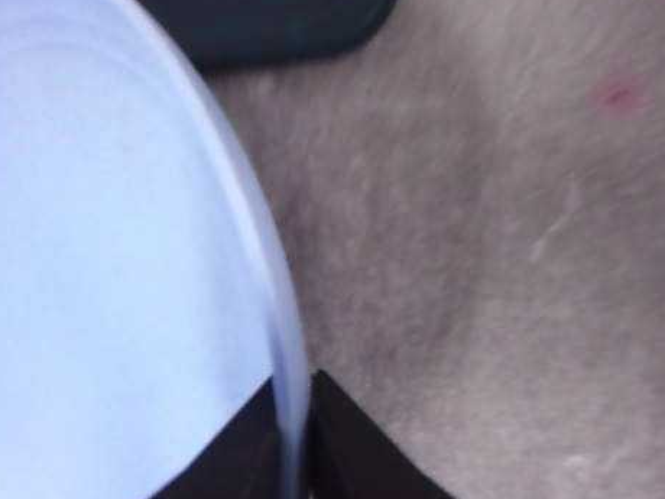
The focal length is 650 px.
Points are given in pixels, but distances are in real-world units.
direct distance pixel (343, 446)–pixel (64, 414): 12.0 centimeters
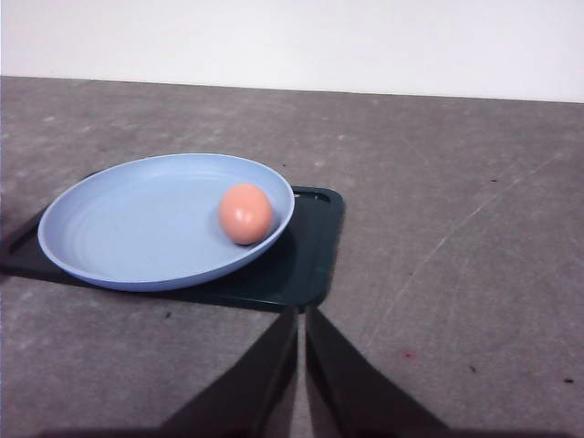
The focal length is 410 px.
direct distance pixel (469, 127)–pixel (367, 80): 20.7 centimeters
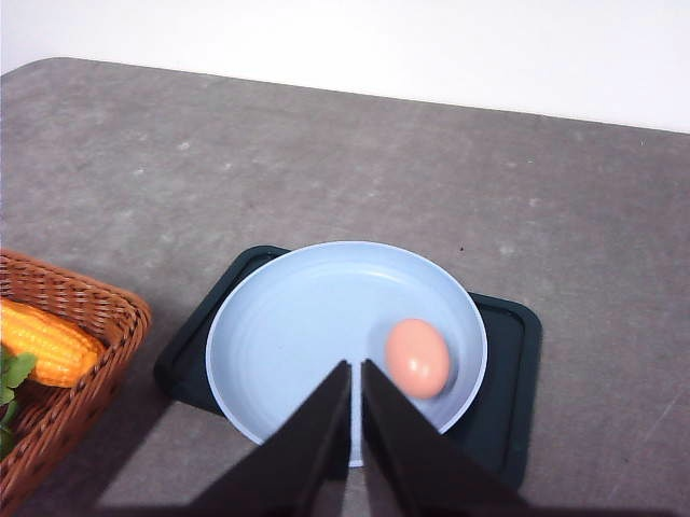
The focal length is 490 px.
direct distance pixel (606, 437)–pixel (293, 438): 31.3 centimeters
